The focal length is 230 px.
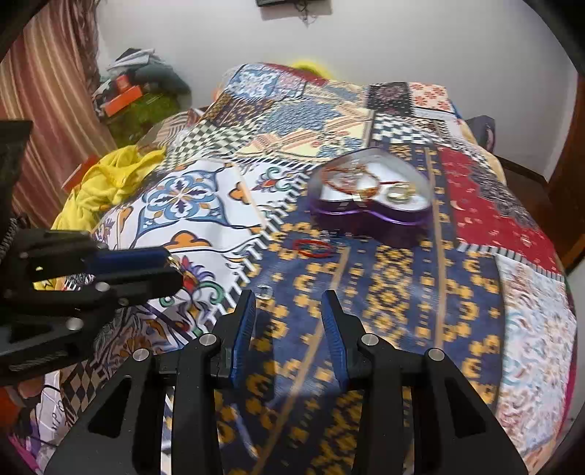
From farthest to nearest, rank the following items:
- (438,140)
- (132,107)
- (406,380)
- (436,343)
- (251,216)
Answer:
(132,107)
(438,140)
(251,216)
(436,343)
(406,380)

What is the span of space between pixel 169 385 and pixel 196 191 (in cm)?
18.7

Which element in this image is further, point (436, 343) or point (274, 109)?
point (274, 109)

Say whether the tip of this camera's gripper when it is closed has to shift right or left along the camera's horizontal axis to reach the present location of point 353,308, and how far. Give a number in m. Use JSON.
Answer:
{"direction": "right", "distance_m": 0.040}

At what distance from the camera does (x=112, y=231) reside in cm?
18.0

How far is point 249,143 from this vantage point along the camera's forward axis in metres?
0.30

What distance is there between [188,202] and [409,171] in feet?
0.66

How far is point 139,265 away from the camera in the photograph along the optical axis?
12.0 cm

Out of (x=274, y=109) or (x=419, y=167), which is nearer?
(x=419, y=167)

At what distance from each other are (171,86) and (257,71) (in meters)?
1.18

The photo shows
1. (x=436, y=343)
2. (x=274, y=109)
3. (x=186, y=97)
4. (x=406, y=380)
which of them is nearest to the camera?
(x=406, y=380)

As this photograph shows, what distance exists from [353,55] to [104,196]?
1370mm

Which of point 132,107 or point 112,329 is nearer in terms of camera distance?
point 112,329

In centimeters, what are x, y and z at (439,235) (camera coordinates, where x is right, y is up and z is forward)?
(12.0, 0.5, 14.7)

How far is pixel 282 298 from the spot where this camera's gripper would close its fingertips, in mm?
14

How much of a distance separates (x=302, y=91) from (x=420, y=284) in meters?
0.56

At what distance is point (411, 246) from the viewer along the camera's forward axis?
147 millimetres

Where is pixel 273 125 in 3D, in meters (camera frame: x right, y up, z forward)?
(-0.019, 0.183, 0.320)

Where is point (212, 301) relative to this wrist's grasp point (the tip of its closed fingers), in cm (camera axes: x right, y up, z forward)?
(-5.1, -0.4, 1.5)

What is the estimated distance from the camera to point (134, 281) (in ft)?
0.32

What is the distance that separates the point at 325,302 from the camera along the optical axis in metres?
0.11

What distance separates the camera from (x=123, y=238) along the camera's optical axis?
169 mm

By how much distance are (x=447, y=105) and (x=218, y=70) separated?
142.2 cm

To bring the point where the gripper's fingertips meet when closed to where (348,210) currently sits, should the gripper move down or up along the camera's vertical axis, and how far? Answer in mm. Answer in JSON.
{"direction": "up", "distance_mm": 58}

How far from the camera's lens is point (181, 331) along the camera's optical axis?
121 mm

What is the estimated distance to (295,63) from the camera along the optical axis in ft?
3.46

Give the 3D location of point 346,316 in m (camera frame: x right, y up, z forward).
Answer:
(0.027, -0.033, 0.093)
